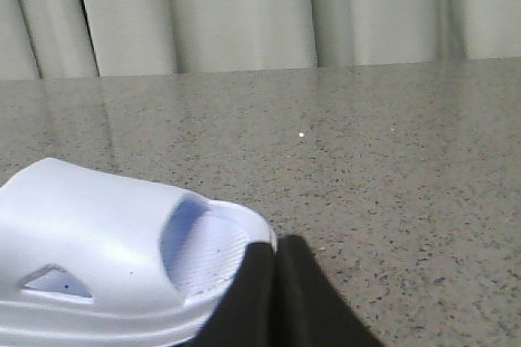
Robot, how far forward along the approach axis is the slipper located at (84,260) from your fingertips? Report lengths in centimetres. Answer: 9.6 cm
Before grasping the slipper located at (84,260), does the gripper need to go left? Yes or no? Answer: Yes
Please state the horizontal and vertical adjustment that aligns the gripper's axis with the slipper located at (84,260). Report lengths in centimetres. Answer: Left: 7.9 cm, down: 5.9 cm
